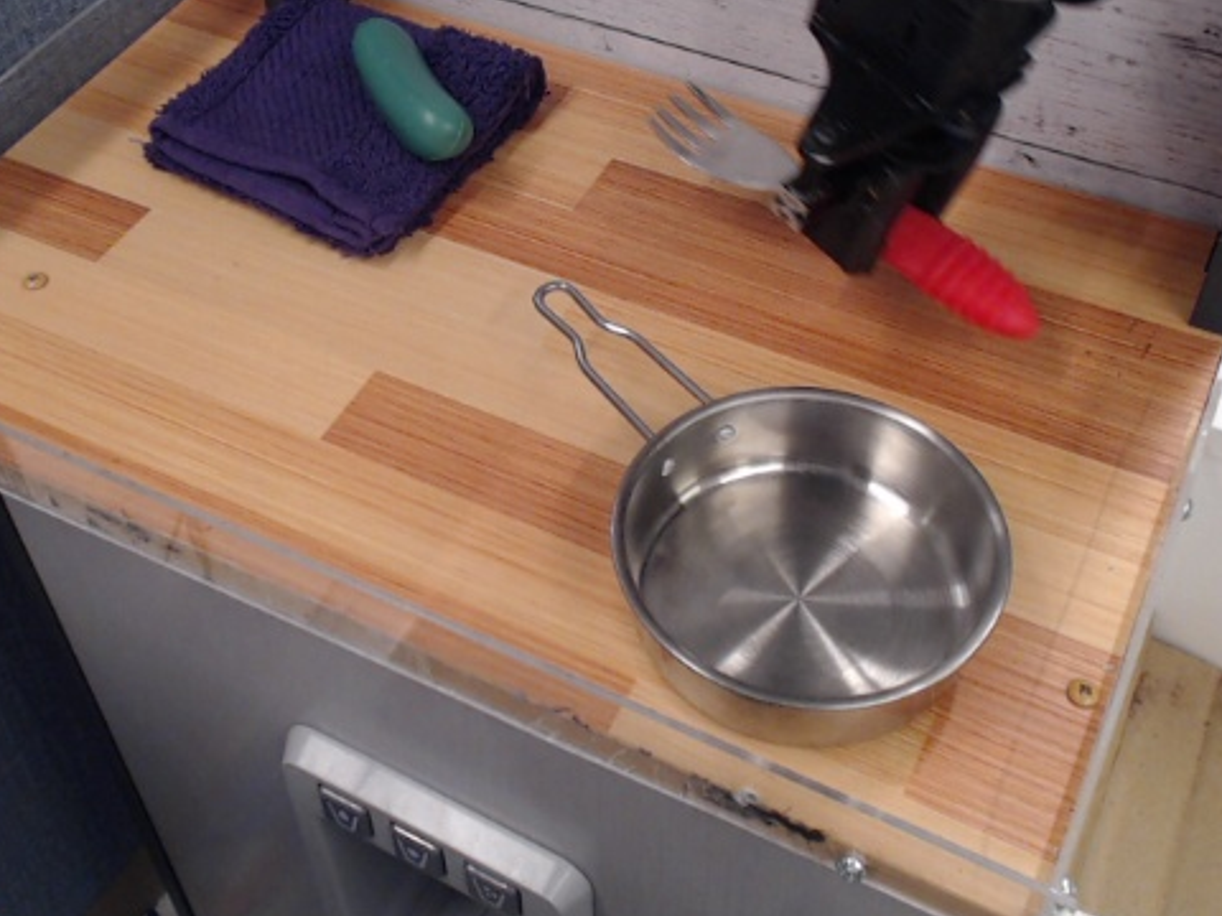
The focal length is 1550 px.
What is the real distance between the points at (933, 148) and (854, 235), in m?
0.042
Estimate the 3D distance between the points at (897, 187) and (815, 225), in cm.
4.5
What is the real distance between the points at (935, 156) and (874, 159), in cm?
4.7
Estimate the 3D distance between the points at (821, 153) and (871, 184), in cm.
3.2
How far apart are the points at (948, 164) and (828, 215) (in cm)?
3.8
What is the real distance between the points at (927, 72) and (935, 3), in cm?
2.0
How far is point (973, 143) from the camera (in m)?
0.441
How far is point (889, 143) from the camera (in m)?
0.416
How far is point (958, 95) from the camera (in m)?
0.410
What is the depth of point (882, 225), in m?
0.431
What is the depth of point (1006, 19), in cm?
39.5
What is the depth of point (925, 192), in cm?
46.2
